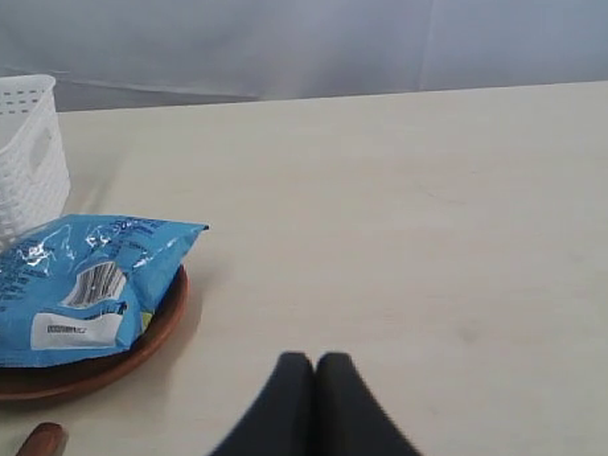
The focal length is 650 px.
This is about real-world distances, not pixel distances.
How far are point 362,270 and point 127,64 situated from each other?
669 millimetres

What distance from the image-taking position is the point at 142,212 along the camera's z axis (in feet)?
1.693

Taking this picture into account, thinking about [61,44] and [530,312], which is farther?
[61,44]

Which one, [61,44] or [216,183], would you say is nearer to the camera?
[216,183]

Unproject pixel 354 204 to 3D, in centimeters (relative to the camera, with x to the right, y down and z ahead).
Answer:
(4.0, -1.9, 51.1)

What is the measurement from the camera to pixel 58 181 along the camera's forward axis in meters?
0.518

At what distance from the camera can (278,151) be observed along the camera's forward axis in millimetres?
594

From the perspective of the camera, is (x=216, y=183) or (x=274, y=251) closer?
(x=274, y=251)

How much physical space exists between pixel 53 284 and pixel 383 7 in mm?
699

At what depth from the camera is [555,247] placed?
1.473ft

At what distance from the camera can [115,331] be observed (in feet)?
1.040

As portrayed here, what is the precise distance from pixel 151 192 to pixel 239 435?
477mm

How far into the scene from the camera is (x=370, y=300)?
41.2 centimetres

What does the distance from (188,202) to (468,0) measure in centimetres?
56.7

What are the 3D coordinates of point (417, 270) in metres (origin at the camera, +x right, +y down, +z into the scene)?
(0.076, 0.028, 0.436)

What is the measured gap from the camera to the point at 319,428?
0.096m

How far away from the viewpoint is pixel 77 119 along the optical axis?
678mm

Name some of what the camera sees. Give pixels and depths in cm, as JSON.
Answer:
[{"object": "bag", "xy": [56, 284], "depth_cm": 35.3}, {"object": "plate", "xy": [76, 370], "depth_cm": 35.0}]
